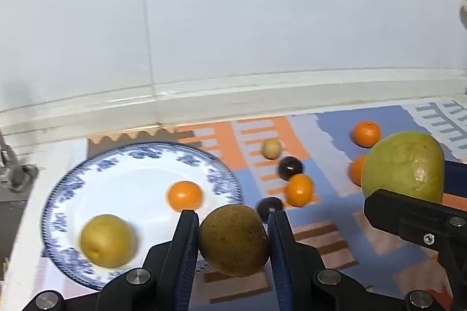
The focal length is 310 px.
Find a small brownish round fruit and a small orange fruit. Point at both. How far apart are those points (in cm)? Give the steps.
Small brownish round fruit: pixel (232, 238), depth ≈ 10.3 cm
Small orange fruit: pixel (185, 195), depth ≈ 29.9 cm
Gap in the image plane ≈ 5.1 cm
Depth gap = 29.9 - 10.3 = 19.6 cm
Straight-line distance = √(gap in the image plane² + depth gap²) = √(5.1² + 19.6²) = 20.3 cm
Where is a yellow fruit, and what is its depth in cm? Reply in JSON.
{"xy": [106, 238], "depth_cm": 23.3}
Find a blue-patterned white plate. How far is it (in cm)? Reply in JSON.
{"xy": [126, 182], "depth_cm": 34.8}
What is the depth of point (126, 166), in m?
0.367
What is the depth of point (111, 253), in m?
0.231
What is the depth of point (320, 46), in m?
0.472
